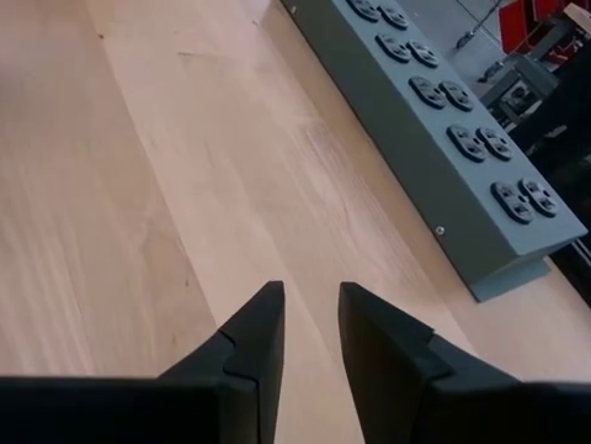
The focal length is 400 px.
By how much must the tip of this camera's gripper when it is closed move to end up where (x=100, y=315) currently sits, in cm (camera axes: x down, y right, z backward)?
(1.5, -7.7, -3.5)

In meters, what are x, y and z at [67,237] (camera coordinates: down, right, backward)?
(0.006, -0.091, -0.154)

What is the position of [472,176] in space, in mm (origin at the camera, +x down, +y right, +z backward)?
(-29, 115, -267)

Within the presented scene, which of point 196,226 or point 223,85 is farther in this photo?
point 223,85

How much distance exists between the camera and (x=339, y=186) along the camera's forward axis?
25.9 centimetres

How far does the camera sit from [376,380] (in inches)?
3.03

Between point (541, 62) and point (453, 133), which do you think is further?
point (541, 62)

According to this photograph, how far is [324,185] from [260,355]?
195 millimetres

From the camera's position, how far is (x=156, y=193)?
0.613 ft

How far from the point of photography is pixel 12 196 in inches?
5.98

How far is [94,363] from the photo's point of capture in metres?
0.134

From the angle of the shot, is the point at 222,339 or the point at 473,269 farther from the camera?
the point at 473,269

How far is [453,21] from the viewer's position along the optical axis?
13.211ft

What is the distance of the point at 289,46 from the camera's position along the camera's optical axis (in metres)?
0.335

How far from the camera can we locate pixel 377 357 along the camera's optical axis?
76 mm

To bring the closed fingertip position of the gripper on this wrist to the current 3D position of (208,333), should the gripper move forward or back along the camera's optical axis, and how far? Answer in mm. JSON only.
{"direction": "forward", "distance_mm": 52}

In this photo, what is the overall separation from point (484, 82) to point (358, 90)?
11.691ft

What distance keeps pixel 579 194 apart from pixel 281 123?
2.340 meters

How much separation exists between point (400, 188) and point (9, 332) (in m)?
0.246

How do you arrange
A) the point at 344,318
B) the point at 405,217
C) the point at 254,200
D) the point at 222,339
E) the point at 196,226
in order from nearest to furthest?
the point at 222,339 → the point at 344,318 → the point at 196,226 → the point at 254,200 → the point at 405,217

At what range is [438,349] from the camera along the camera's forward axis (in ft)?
0.225

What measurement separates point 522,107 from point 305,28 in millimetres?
2658

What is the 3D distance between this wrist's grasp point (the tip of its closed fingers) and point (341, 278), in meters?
0.108

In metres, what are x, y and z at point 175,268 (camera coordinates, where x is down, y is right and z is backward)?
(0.020, -0.052, -0.170)

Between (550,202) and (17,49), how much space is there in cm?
34.5

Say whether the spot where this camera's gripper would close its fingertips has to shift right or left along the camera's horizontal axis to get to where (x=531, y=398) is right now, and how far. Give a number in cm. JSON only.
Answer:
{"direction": "right", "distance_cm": 1.8}

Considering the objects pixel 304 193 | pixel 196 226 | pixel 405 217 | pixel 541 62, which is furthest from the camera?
pixel 541 62
